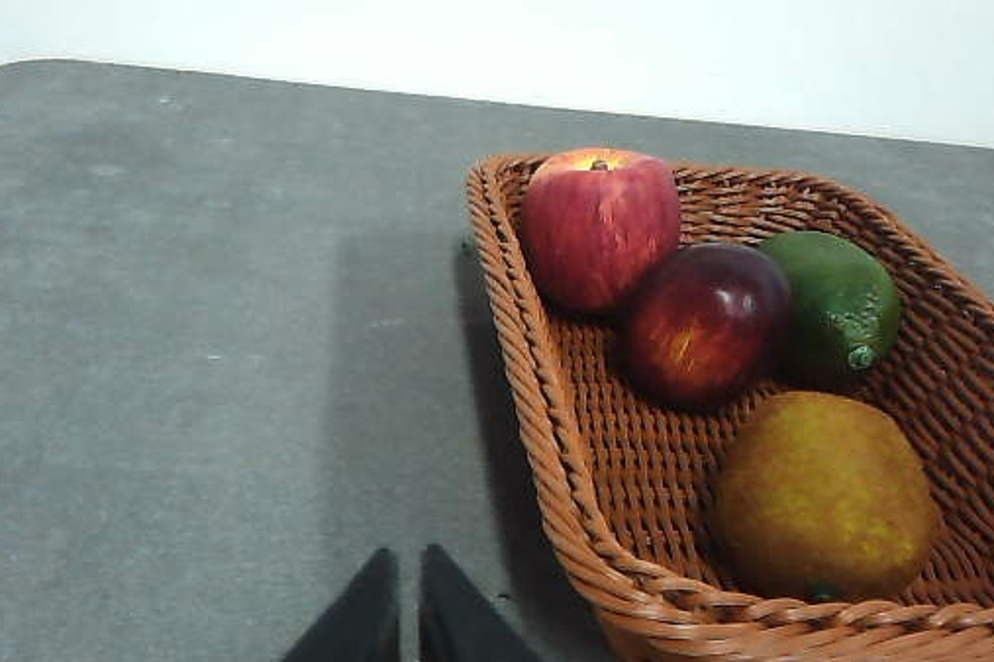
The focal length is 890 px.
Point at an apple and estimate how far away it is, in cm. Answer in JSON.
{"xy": [602, 228], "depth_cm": 36.7}
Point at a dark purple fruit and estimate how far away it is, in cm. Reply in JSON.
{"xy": [704, 322], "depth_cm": 32.4}
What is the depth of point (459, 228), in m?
0.50
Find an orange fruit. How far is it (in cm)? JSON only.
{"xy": [822, 494], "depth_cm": 25.0}
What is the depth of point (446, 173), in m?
0.57
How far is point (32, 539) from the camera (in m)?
0.28
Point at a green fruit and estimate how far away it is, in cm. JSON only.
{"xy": [832, 304], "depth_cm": 34.7}
